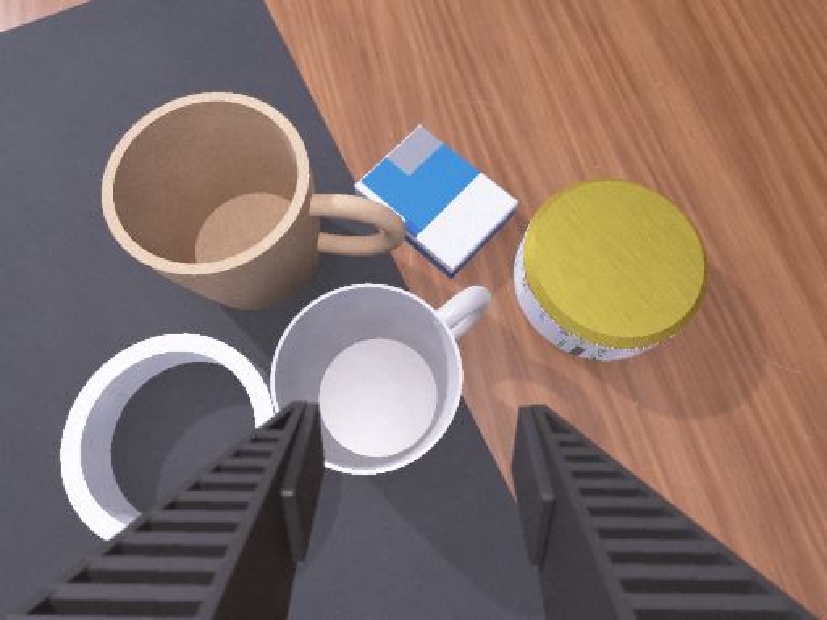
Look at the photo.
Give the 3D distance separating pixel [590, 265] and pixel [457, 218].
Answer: 6.9 cm.
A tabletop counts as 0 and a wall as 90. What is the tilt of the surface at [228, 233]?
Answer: 0 degrees.
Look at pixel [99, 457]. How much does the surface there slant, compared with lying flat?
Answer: 90 degrees.
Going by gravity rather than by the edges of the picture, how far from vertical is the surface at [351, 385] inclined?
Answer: 90 degrees.
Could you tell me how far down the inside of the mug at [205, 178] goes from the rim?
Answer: 6.5 cm.
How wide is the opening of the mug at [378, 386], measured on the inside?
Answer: 6.9 cm.
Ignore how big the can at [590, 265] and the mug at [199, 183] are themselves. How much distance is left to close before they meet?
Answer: 5.5 cm.
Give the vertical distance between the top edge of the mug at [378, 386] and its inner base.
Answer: 5.9 cm.
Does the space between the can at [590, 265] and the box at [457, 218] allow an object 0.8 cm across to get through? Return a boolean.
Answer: True
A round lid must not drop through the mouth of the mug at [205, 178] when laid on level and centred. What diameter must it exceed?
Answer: 7.5 cm.
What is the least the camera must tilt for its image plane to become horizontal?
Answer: 17 degrees.
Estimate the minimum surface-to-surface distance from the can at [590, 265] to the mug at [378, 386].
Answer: 2.1 cm.
